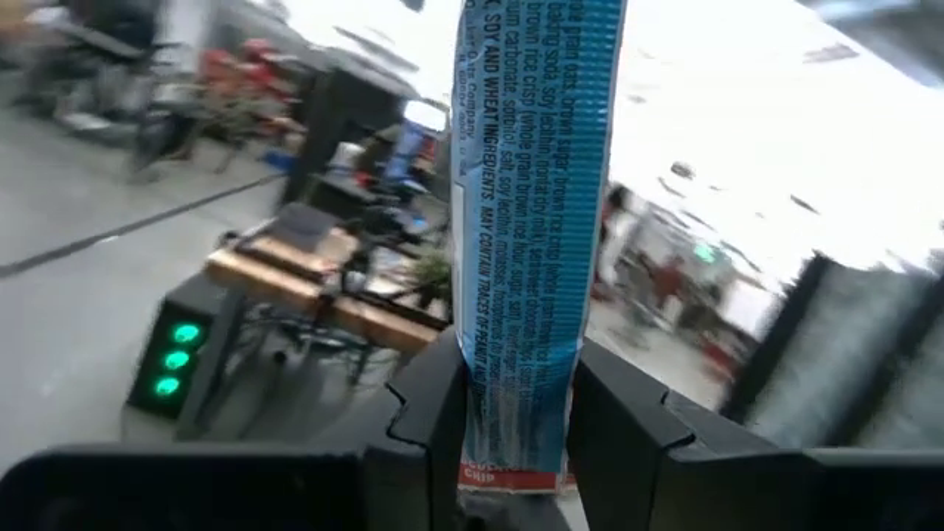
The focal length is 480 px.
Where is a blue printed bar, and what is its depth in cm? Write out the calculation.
Location: (531, 221)
Endpoints: (453, 234), (596, 251)
Apparent span = sqrt((596 - 453)^2 + (251 - 234)^2) = 144 px
Actual span ≈ 2.3 cm
Distance = focal length * actual span / apparent span = 480 * 2.3 / 144 = 7.7 cm
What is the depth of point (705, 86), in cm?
350.8
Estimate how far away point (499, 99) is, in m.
0.07
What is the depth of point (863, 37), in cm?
249.1
